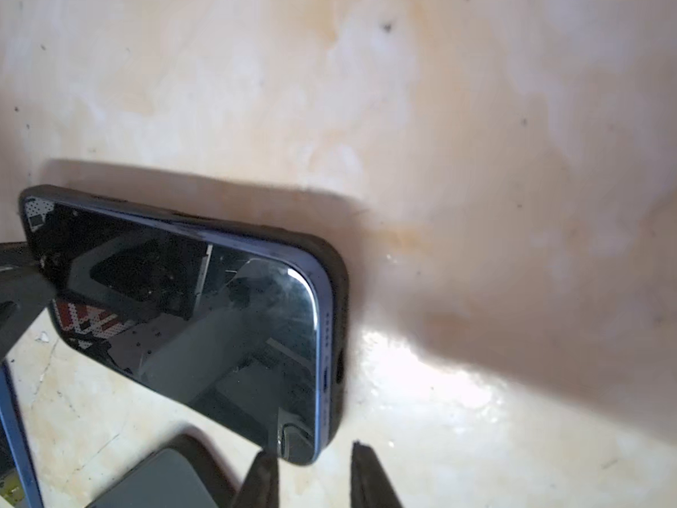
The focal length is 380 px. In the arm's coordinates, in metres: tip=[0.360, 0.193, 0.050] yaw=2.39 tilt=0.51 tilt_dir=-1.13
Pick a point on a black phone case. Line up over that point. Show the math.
Black phone case: at (68, 197)
Where the gripper would land: (361, 394)
Gap right in the image ≈ -0.114 m
Gap up in the image ≈ 0.056 m
Image right, in the arm's axes = (cos(yaw), sin(yaw)) = (cos(2.39), sin(2.39)) = (-0.731, 0.683)
Image up, in the arm's axes = (-sin(yaw), cos(yaw)) = (-0.683, -0.731)
Move = gap right × image right + gap up × image up = -0.114 × (-0.731, 0.683) + 0.056 × (-0.683, -0.731) = (0.045, -0.119) m
New position = tip + move = (0.360, 0.193) + (0.045, -0.119) = (0.405, 0.074) m
Length of the move = √(0.045² + (-0.119)²) = 0.127 m
Already lined up (within 0.02 m)? 0.127 ≥ 0.02, so no
